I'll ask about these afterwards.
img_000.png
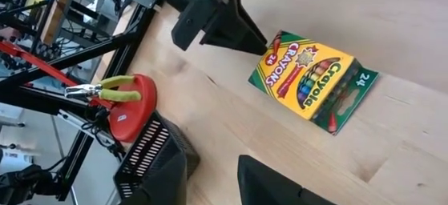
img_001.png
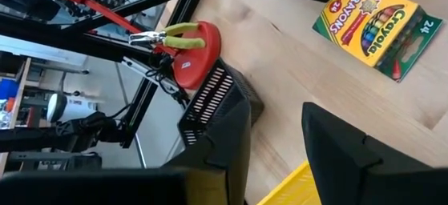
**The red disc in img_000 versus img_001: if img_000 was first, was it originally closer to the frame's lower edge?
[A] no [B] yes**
B

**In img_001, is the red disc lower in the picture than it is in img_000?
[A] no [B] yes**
A

